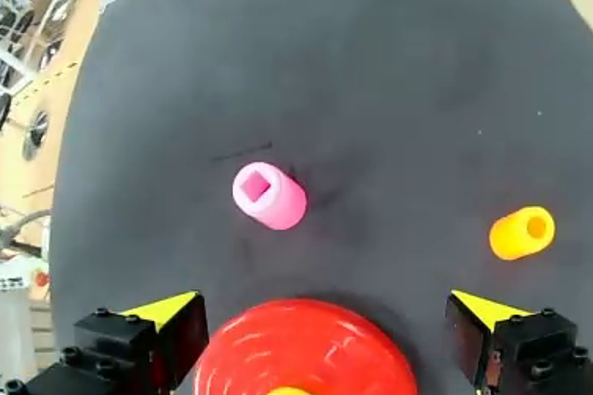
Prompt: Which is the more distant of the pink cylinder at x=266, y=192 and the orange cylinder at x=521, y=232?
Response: Probably the pink cylinder.

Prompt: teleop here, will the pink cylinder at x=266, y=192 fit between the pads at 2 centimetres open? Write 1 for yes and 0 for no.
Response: 0

